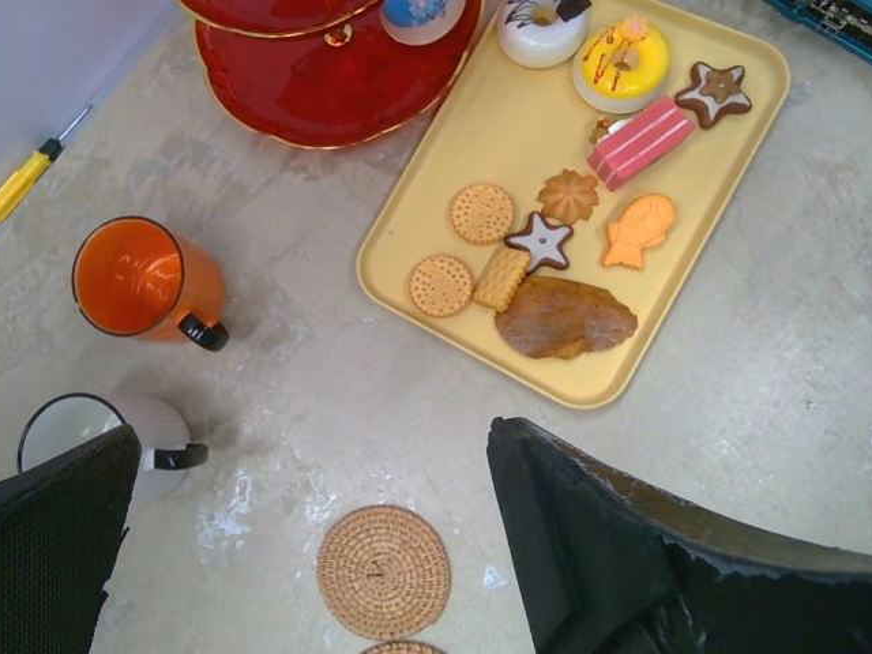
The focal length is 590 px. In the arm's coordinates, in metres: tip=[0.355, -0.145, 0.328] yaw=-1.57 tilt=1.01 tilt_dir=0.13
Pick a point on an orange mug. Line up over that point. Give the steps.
Orange mug: pixel (146, 278)
Spot straight below the gripper: (421, 430)
Gap right in the picture ≈ -0.227 m
Gap up in the picture ≈ 0.124 m
Picture right, in the arm's axes = (cos(yaw), sin(yaw)) = (cos(-1.57), sin(-1.57)) = (0.001, -1.000)
Picture up, in the arm's axes = (-sin(yaw), cos(yaw)) = (1.000, 0.001)
Move = gap right × picture right + gap up × picture up = -0.227 × (0.001, -1.000) + 0.124 × (1.000, 0.001) = (0.124, 0.227) m
Goal = tip + move = (0.355, -0.145) + (0.124, 0.227) = (0.479, 0.082) m
Length of the move = √(0.124² + 0.227²) = 0.259 m
Already lined up (within 0.02 m)? 0.259 ≥ 0.02, so no
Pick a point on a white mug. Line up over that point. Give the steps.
White mug: pixel (78, 416)
Spot straight below the gripper: (421, 430)
Gap right in the picture ≈ -0.233 m
Gap up in the picture ≈ 0.008 m
Picture right, in the arm's axes = (cos(yaw), sin(yaw)) = (cos(-1.57), sin(-1.57)) = (0.001, -1.000)
Picture up, in the arm's axes = (-sin(yaw), cos(yaw)) = (1.000, 0.001)
Move = gap right × picture right + gap up × picture up = -0.233 × (0.001, -1.000) + 0.008 × (1.000, 0.001) = (0.008, 0.233) m
Goal = tip + move = (0.355, -0.145) + (0.008, 0.233) = (0.363, 0.088) m
Length of the move = √(0.008² + 0.233²) = 0.233 m
Already lined up (within 0.02 m)? 0.233 ≥ 0.02, so no
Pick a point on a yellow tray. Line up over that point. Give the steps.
Yellow tray: pixel (507, 135)
Spot straight below the gripper: (421, 430)
Gap right in the picture ≈ 0.071 m
Gap up in the picture ≈ 0.230 m
Picture right, in the arm's axes = (cos(yaw), sin(yaw)) = (cos(-1.57), sin(-1.57)) = (0.001, -1.000)
Picture up, in the arm's axes = (-sin(yaw), cos(yaw)) = (1.000, 0.001)
Move = gap right × picture right + gap up × picture up = 0.071 × (0.001, -1.000) + 0.230 × (1.000, 0.001) = (0.230, -0.071) m
Goal = tip + move = (0.355, -0.145) + (0.230, -0.071) = (0.585, -0.216) m
Length of the move = √(0.230² + (-0.071)²) = 0.241 m
Already lined up (within 0.02 m)? 0.241 ≥ 0.02, so no
